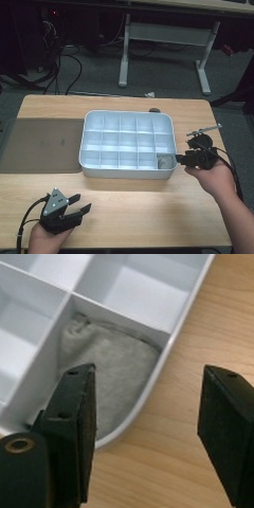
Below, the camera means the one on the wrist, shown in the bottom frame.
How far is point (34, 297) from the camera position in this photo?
0.213m

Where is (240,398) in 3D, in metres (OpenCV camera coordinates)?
(0.028, 0.004, 0.083)

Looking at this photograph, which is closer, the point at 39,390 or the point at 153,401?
the point at 39,390

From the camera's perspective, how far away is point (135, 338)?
0.198 meters

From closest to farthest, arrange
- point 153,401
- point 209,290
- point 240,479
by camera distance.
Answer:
point 240,479 → point 153,401 → point 209,290

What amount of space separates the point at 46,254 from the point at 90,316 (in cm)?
8.9

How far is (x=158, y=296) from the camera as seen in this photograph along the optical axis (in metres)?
0.236

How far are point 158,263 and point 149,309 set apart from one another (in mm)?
37

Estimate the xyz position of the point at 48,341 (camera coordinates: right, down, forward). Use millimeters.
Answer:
(-43, -21, 179)

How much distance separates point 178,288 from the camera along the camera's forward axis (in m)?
0.237

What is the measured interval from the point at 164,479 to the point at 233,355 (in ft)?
0.307

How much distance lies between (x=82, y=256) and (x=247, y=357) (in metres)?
0.140

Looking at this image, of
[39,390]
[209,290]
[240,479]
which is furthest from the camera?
[209,290]

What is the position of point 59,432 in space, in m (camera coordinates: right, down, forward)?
(-0.015, 0.011, 0.073)

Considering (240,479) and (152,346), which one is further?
(152,346)

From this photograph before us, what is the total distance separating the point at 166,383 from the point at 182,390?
0.012 metres

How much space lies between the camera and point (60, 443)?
0.240 feet

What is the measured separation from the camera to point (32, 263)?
0.246m

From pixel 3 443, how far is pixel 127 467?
0.145 m

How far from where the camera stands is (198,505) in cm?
20.0

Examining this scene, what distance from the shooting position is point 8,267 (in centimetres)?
18.8

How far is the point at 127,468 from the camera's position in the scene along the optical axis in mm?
207

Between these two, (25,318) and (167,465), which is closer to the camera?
(167,465)
